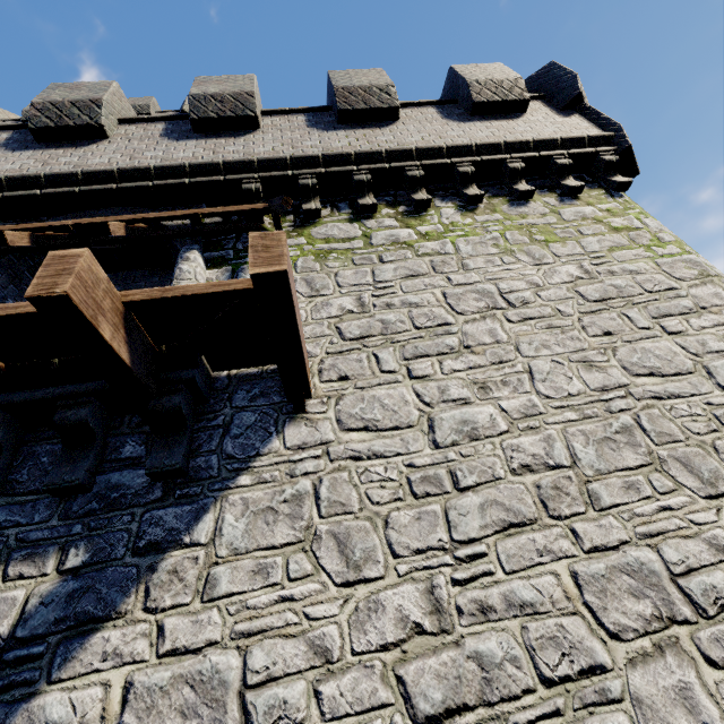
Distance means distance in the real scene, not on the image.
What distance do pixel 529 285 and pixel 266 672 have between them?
5.36 meters

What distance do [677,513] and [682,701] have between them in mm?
1436

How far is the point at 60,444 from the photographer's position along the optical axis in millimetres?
3748

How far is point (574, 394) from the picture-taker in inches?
164

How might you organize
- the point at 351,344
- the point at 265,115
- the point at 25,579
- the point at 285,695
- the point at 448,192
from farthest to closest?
the point at 265,115 > the point at 448,192 > the point at 351,344 > the point at 25,579 > the point at 285,695

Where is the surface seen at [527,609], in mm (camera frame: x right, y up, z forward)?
(1326, -1978, 2896)

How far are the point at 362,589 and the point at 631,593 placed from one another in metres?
2.21

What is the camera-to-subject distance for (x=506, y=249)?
19.2 ft

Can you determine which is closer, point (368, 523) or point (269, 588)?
point (269, 588)

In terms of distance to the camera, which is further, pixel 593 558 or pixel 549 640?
pixel 593 558

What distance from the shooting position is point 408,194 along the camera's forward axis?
22.2ft

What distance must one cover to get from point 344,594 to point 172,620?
135 cm

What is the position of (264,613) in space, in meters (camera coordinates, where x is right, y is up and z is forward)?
(-0.78, -1.99, 2.87)

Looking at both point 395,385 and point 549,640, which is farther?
point 395,385

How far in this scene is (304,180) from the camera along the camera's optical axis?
6527mm

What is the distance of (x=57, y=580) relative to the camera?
9.84ft

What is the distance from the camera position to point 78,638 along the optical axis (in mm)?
2768

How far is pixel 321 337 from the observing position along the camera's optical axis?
4672 mm

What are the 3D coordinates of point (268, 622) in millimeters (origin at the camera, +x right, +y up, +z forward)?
(-731, -2041, 2834)

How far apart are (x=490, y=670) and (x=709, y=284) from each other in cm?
605

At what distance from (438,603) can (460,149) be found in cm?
750

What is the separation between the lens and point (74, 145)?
710cm

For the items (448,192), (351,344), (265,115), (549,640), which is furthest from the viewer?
(265,115)
